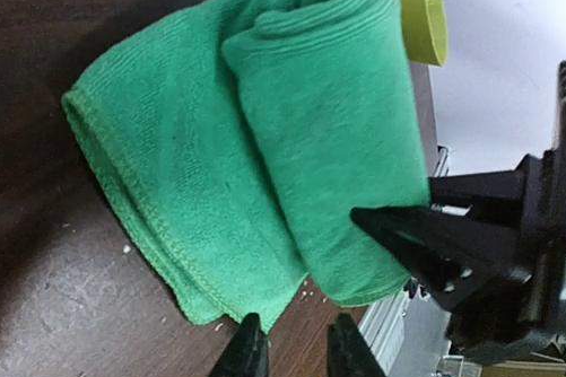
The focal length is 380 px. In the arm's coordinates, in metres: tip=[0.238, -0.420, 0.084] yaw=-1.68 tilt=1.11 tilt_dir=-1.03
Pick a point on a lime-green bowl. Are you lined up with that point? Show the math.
Lime-green bowl: pixel (424, 23)
Where the gripper would land if it went straight down: (136, 283)
Offset right in the image ≈ 0.263 m
Offset up in the image ≈ 0.200 m
Image right, in the arm's axes = (cos(yaw), sin(yaw)) = (cos(-1.68), sin(-1.68)) = (-0.109, -0.994)
Image up, in the arm's axes = (-sin(yaw), cos(yaw)) = (0.994, -0.109)
Move = offset right · image right + offset up · image up = 0.263 · (-0.109, -0.994) + 0.200 · (0.994, -0.109) = (0.170, -0.283) m
Goal = tip + move = (0.238, -0.420) + (0.170, -0.283) = (0.408, -0.703) m
Distance to move = √(0.170² + (-0.283)²) = 0.330 m
Lined up (within 0.02 m)? 0.330 ≥ 0.02, so no
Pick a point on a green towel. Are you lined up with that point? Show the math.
Green towel: pixel (253, 116)
Where the gripper would land if it went straight down: (136, 283)
Offset right in the image ≈ 0.034 m
Offset up in the image ≈ 0.068 m
Image right, in the arm's axes = (cos(yaw), sin(yaw)) = (cos(-1.68), sin(-1.68)) = (-0.109, -0.994)
Image up, in the arm's axes = (-sin(yaw), cos(yaw)) = (0.994, -0.109)
Move = offset right · image right + offset up · image up = 0.034 · (-0.109, -0.994) + 0.068 · (0.994, -0.109) = (0.064, -0.041) m
Goal = tip + move = (0.238, -0.420) + (0.064, -0.041) = (0.302, -0.461) m
Distance to move = √(0.064² + (-0.041)²) = 0.076 m
Lined up (within 0.02 m)? 0.076 ≥ 0.02, so no
